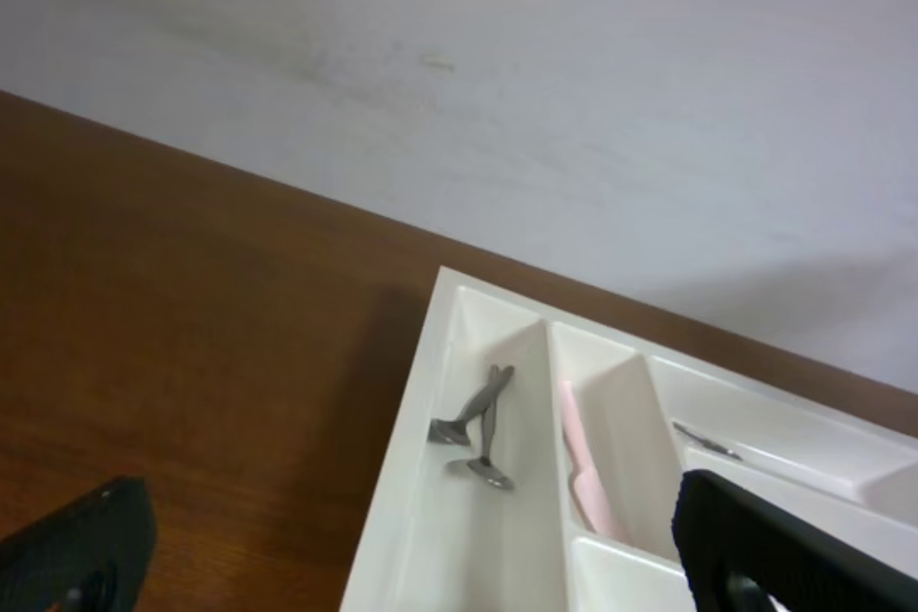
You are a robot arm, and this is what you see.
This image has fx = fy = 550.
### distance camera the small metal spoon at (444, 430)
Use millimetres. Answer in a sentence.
Looking through the camera, the small metal spoon at (444, 430) is about 355 mm away.

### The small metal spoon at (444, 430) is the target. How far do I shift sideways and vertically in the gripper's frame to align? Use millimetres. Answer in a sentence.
To line the gripper up with the small metal spoon at (444, 430) in its own frame, it should move 17 mm to the right and 155 mm down.

